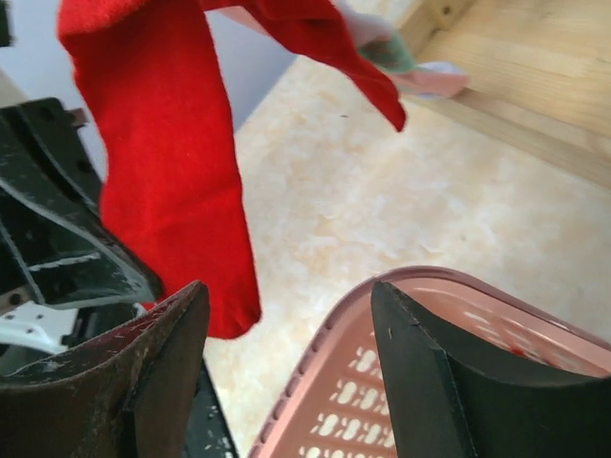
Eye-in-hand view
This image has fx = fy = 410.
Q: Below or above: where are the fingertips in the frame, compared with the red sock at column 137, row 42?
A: below
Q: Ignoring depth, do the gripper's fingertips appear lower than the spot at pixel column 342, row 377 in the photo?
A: no
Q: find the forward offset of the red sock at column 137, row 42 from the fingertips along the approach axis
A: 2.9 in
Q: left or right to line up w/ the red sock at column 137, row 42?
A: left
